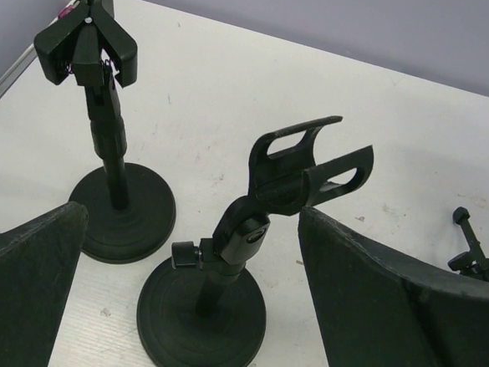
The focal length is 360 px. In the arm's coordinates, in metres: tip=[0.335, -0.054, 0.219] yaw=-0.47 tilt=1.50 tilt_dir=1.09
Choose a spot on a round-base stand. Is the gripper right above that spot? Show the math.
Round-base stand: pixel (185, 338)
Spot straight below the gripper: (179, 266)
Gap right in the image ≈ 0.015 m
Gap up in the image ≈ -0.012 m
Image right, in the arm's axes = (cos(yaw), sin(yaw)) = (cos(-0.47), sin(-0.47)) = (0.892, -0.453)
Image up, in the arm's axes = (-sin(yaw), cos(yaw)) = (0.453, 0.892)
Move = gap right · image right + gap up · image up = 0.015 · (0.892, -0.453) + (-0.012) · (0.453, 0.892) = (0.008, -0.017) m
Target = tip + move = (0.335, -0.054) + (0.008, -0.017) = (0.343, -0.071) m
Length of the move = √(0.008² + (-0.017)²) = 0.019 m
Lined up (within 0.02 m)? 0.019 < 0.02, so yes
